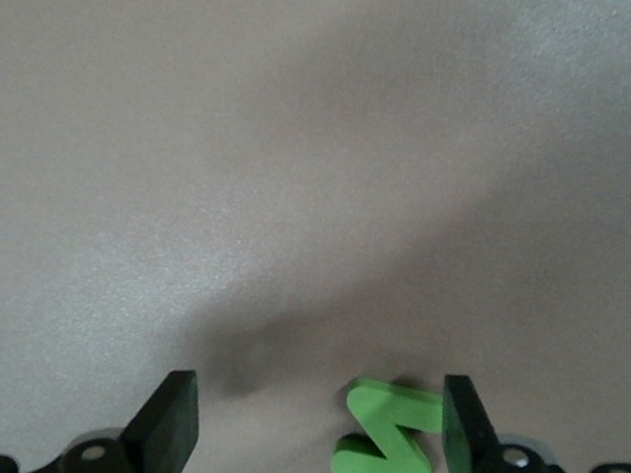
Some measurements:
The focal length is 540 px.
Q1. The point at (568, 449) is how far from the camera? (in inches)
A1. 6.8 in

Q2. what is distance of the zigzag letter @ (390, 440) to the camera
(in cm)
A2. 16.7 cm

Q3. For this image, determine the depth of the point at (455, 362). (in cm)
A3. 17.2 cm

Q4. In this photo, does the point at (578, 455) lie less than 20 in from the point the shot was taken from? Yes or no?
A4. yes

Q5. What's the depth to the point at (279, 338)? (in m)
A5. 0.175 m

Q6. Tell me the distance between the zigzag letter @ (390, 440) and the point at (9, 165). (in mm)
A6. 146 mm

